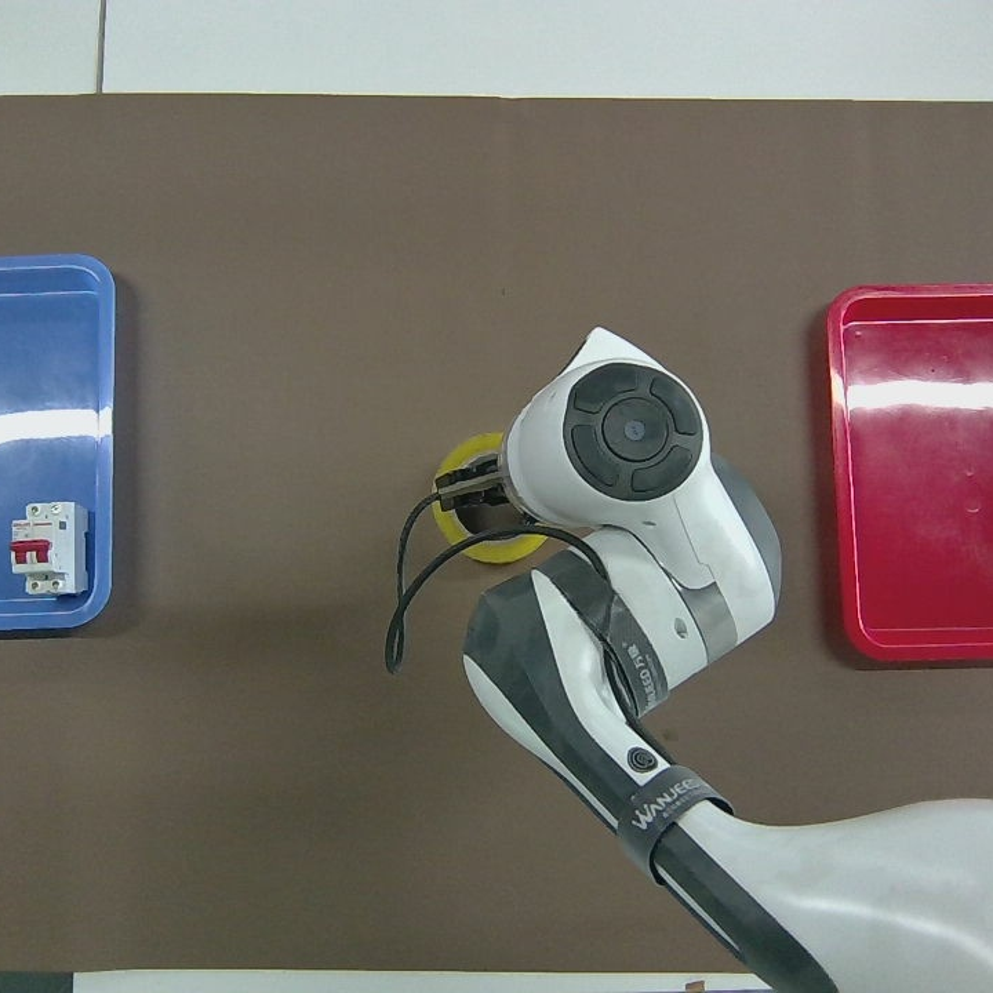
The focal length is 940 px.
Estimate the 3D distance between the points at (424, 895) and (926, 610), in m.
0.509
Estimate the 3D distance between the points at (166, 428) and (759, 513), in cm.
58.0
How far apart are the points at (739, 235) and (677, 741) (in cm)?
46.9
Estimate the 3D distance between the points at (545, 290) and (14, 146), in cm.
51.8
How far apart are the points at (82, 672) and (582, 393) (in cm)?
59.5
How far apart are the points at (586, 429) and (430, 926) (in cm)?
55.3
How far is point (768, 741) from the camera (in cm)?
83.8
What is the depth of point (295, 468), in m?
0.861
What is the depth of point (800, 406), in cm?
86.7
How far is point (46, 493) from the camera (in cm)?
84.7
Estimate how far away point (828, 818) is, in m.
0.827
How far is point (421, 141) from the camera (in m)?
0.892
